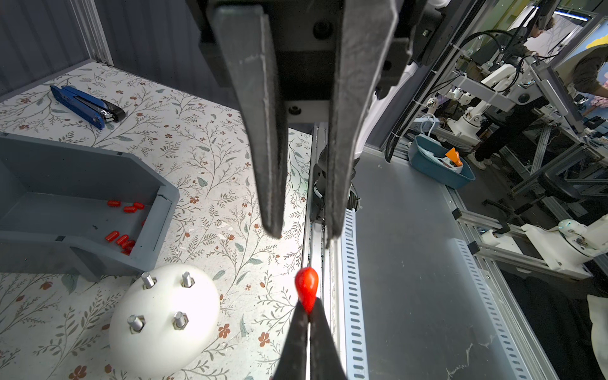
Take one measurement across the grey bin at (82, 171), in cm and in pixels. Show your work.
Real size: about 17.4 cm
Edge pixels: (78, 273), (91, 147)
Size in the image = sqrt((91 - 78)^2 + (273 - 147)^2) = 127 px
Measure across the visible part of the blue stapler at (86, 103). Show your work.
Real size: about 5.7 cm
Edge pixels: (80, 116), (91, 95)
Size in the image = sqrt((91 - 80)^2 + (116 - 95)^2) = 24 px
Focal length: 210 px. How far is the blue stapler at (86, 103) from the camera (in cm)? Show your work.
Depth = focal length * real size / size in the image = 210 * 5.7 / 24 = 49.9 cm
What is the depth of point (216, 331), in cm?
33.1
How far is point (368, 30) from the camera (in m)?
0.072
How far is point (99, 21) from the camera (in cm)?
63.5
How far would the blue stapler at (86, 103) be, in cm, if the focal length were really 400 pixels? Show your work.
Depth = focal length * real size / size in the image = 400 * 5.7 / 24 = 95.0 cm
